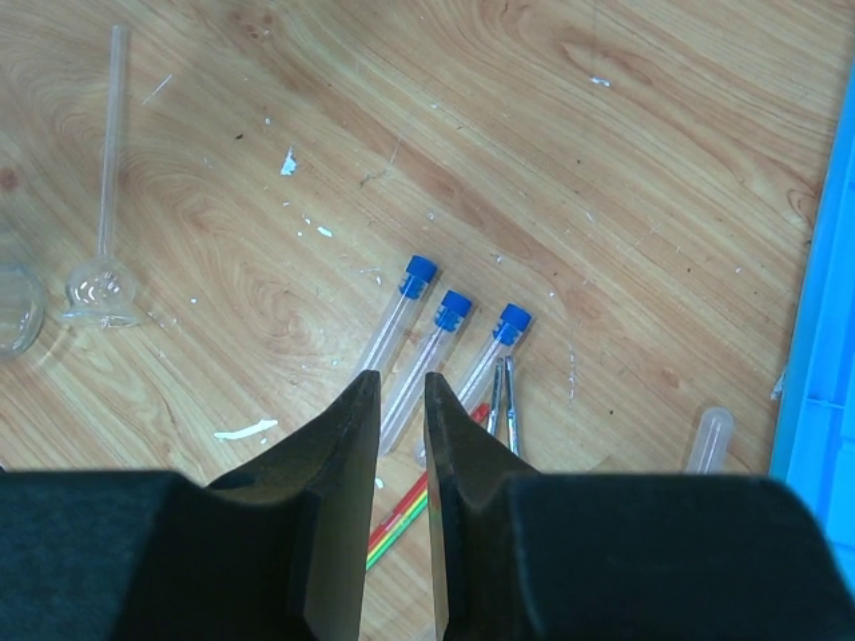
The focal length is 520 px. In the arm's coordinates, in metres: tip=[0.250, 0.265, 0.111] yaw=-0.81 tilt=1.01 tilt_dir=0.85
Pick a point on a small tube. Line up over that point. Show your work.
Small tube: at (708, 454)
Where the gripper would land: (441, 386)
Gap right in the picture ≈ 0.115 m
Gap up in the picture ≈ -0.029 m
Picture right, in the arm's axes = (cos(yaw), sin(yaw)) = (cos(-0.81), sin(-0.81)) = (0.689, -0.724)
Picture up, in the arm's axes = (-sin(yaw), cos(yaw)) = (0.724, 0.689)
Move = gap right · picture right + gap up · picture up = 0.115 · (0.689, -0.724) + (-0.029) · (0.724, 0.689) = (0.058, -0.103) m
Target = tip + move = (0.250, 0.265) + (0.058, -0.103) = (0.308, 0.162) m
Distance to move = √(0.058² + (-0.103)²) = 0.118 m
Lined up before moving (within 0.02 m)? 0.118 ≥ 0.02, so no
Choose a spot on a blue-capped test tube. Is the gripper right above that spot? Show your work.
Blue-capped test tube: at (515, 319)
Where the gripper would land: (441, 386)
Gap right in the picture ≈ 0.035 m
Gap up in the picture ≈ 0.029 m
Picture right, in the arm's axes = (cos(yaw), sin(yaw)) = (cos(-0.81), sin(-0.81)) = (0.689, -0.724)
Picture up, in the arm's axes = (-sin(yaw), cos(yaw)) = (0.724, 0.689)
Move = gap right · picture right + gap up · picture up = 0.035 · (0.689, -0.724) + 0.029 · (0.724, 0.689) = (0.045, -0.005) m
Target = tip + move = (0.250, 0.265) + (0.045, -0.005) = (0.295, 0.260) m
Distance to move = √(0.045² + (-0.005)²) = 0.045 m
Lined up (within 0.02 m)? 0.045 ≥ 0.02, so no
